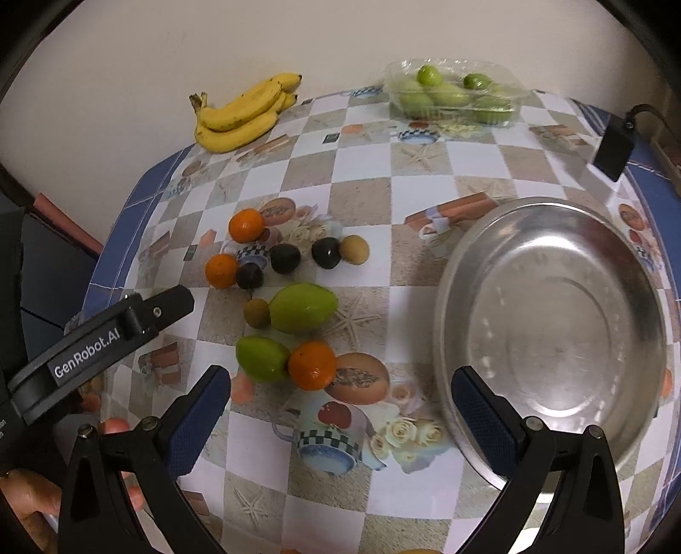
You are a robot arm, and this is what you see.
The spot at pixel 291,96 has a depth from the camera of 14.7 in.
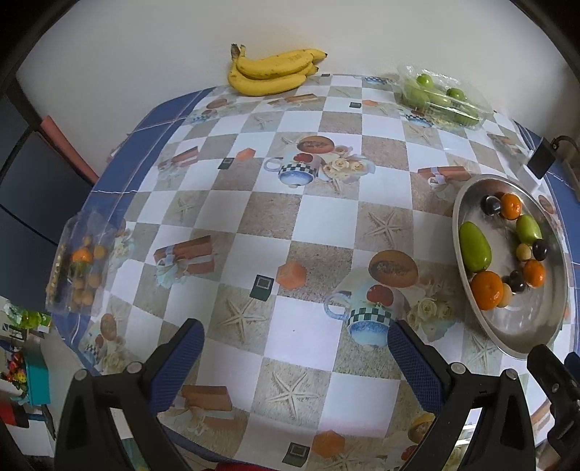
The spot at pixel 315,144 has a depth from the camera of 11.5 in.
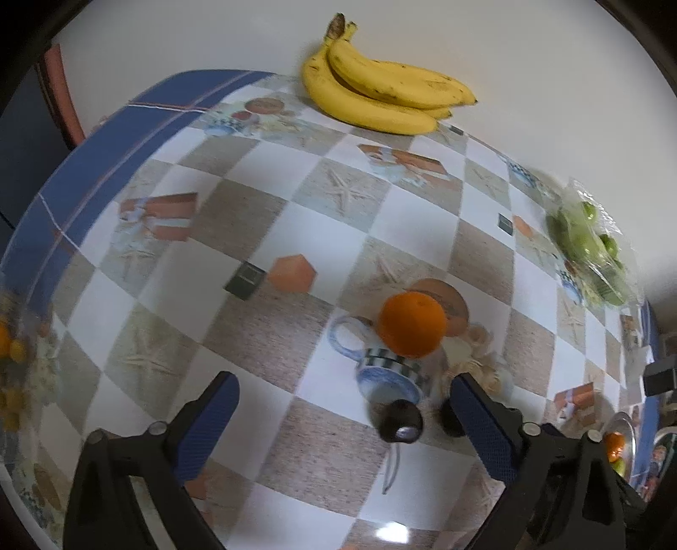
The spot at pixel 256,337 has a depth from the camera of 6.0 in.
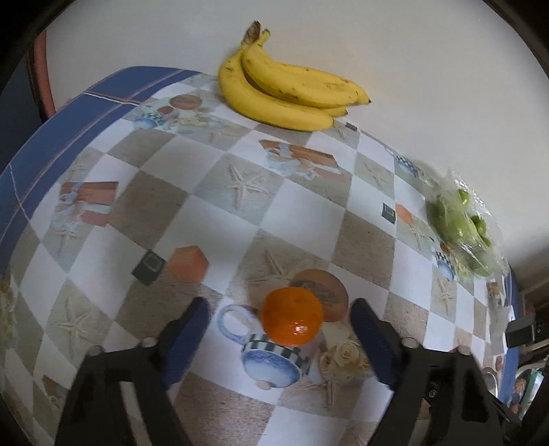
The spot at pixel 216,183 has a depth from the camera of 7.1 in.
